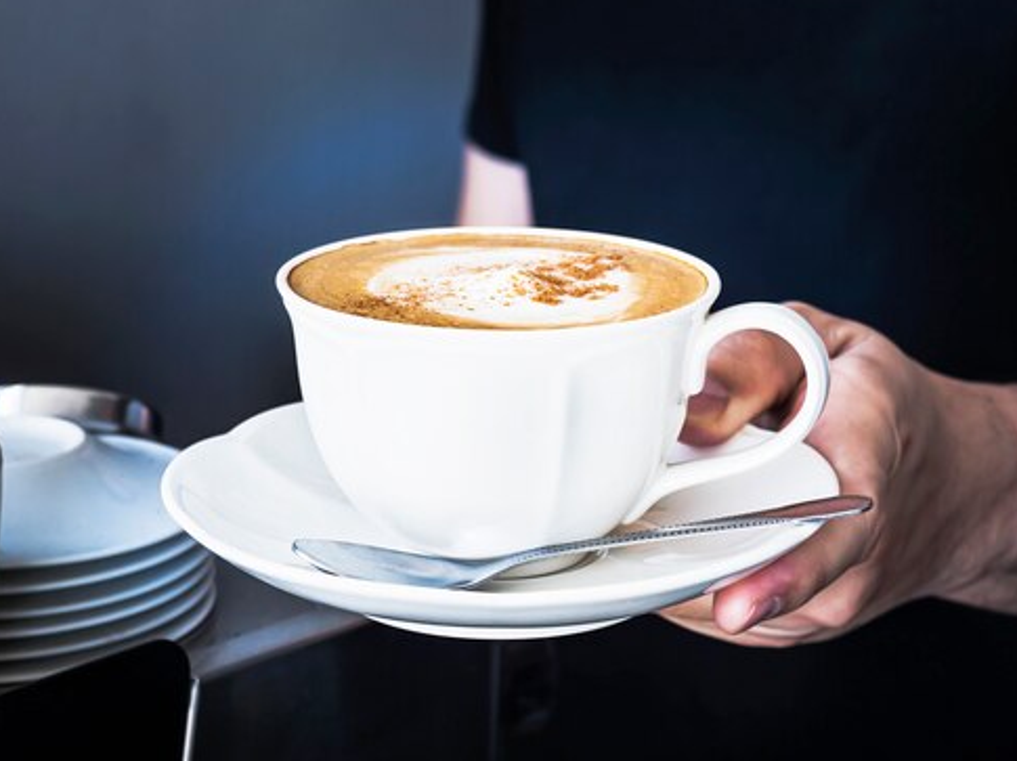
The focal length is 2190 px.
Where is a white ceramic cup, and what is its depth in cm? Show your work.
Pixel: (521, 414)
Edges: (311, 426), (827, 393)
Apparent size = sqrt((827 - 311)**2 + (426 - 393)**2) = 517 px
True size ~ 11.5 cm
Depth = focal length * true size / apparent size = 2190 * 11.5 / 517 = 48.7 cm
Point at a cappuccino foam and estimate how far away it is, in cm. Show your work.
Pixel: (498, 279)
Edges: (288, 279), (703, 284)
Apparent size = sqrt((703 - 288)**2 + (284 - 279)**2) = 415 px
True size ~ 9.8 cm
Depth = focal length * true size / apparent size = 2190 * 9.8 / 415 = 51.7 cm
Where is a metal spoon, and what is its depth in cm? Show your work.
Pixel: (493, 567)
Edges: (305, 558), (871, 504)
Apparent size = sqrt((871 - 305)**2 + (558 - 504)**2) = 569 px
True size ~ 12.6 cm
Depth = focal length * true size / apparent size = 2190 * 12.6 / 569 = 48.5 cm
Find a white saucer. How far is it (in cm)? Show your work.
Pixel: (307, 499)
Edges: (175, 518), (797, 544)
Apparent size = sqrt((797 - 175)**2 + (544 - 518)**2) = 623 px
True size ~ 14.2 cm
Depth = focal length * true size / apparent size = 2190 * 14.2 / 623 = 49.9 cm
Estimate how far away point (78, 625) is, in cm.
54.7
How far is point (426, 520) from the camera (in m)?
0.499
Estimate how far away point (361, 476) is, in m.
0.505
